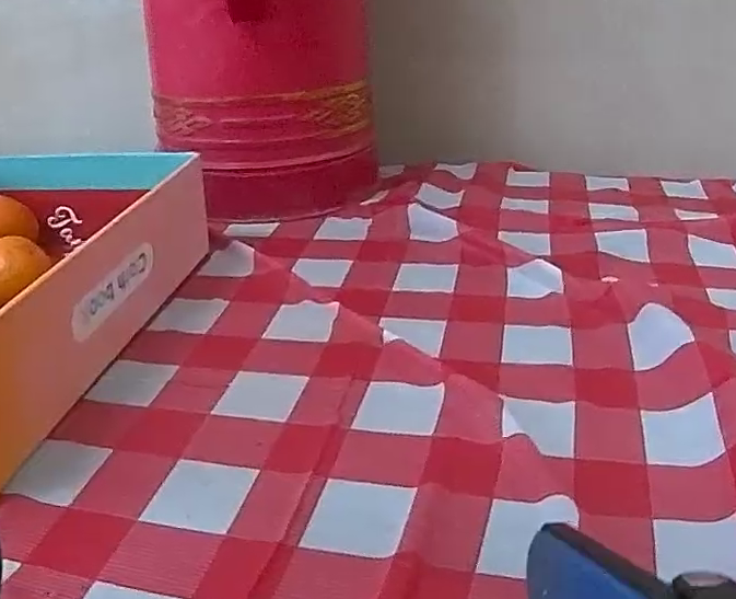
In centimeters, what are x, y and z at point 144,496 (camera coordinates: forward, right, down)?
(25.4, -7.2, 6.4)

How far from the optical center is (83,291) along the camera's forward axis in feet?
0.994

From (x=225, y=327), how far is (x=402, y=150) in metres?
0.292

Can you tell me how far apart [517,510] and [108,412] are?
0.521 ft

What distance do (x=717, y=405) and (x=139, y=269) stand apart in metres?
0.248

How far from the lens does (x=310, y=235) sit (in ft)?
1.530

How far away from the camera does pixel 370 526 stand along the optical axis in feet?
0.789

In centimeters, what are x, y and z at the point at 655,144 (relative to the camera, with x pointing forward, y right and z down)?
(57.1, 21.5, -11.5)

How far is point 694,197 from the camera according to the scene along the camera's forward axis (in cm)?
51.9

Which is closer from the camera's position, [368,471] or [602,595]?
[602,595]

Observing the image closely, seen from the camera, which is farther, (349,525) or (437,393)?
(437,393)

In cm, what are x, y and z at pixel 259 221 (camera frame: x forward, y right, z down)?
(49.0, -6.5, -4.7)

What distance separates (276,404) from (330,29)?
259 millimetres

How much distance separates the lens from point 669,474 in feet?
0.843

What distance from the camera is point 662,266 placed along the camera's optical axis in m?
0.414

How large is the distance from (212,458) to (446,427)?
8.3 cm

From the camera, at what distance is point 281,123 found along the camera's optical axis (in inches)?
18.52

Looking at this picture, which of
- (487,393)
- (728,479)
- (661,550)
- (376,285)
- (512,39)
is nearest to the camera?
(661,550)

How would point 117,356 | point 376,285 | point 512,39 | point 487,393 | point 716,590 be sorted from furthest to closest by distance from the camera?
point 512,39
point 376,285
point 117,356
point 487,393
point 716,590

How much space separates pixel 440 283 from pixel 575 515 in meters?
0.179

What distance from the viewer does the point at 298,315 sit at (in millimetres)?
373

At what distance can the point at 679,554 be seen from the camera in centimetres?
22.1

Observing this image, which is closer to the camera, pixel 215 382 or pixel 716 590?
pixel 716 590
